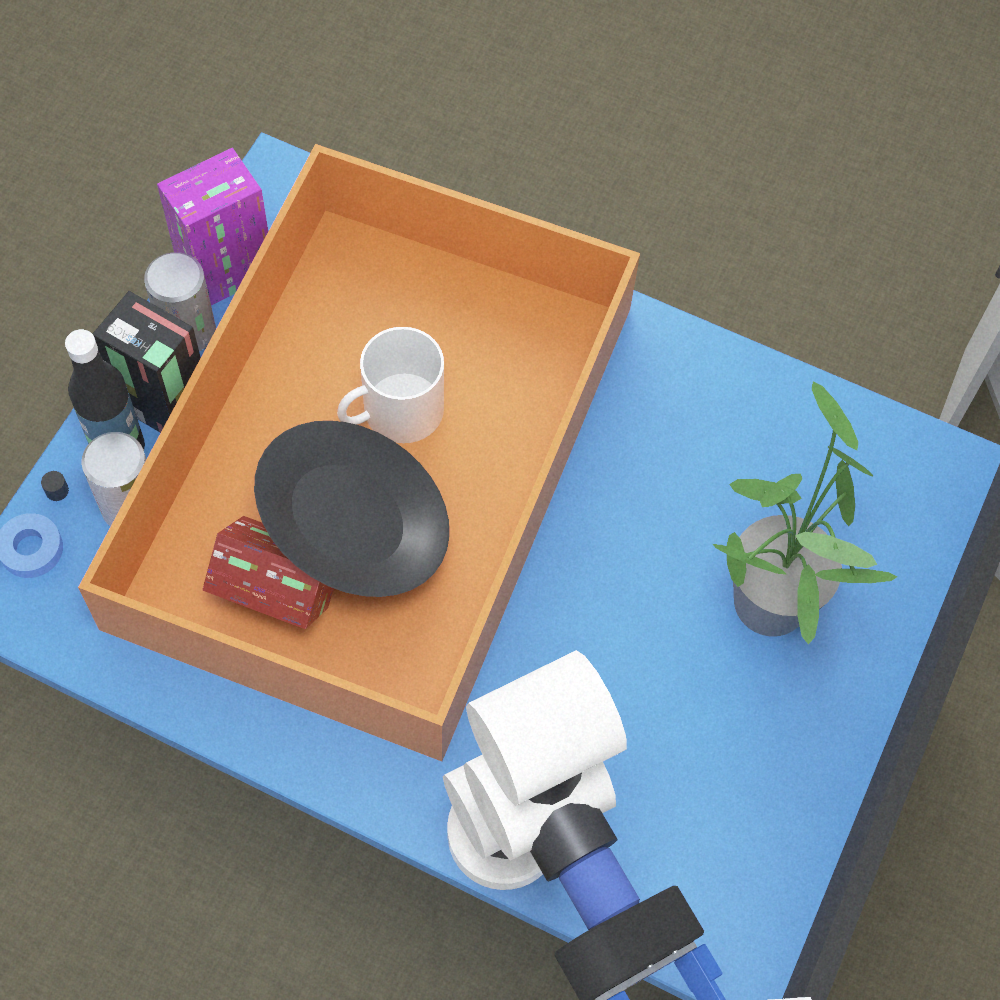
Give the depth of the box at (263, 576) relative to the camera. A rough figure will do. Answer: I'd estimate 1.8 meters.
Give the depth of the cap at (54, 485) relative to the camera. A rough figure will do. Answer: I'd estimate 1.9 meters.
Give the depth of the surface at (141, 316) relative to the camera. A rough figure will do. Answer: I'd estimate 1.9 meters.
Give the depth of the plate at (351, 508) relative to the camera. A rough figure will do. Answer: I'd estimate 1.9 meters.
